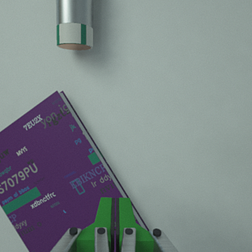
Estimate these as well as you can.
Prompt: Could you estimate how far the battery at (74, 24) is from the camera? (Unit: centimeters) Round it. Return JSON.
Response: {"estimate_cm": 18}

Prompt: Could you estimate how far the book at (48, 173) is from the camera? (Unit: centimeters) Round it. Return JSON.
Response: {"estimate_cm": 23}

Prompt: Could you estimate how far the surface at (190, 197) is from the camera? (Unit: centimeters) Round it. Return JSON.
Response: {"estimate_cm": 22}

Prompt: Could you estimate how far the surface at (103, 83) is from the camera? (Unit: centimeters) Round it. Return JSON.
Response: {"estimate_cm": 22}

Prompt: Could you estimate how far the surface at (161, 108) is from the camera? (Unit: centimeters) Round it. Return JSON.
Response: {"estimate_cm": 21}

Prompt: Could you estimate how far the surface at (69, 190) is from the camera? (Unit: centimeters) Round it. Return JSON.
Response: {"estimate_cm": 23}

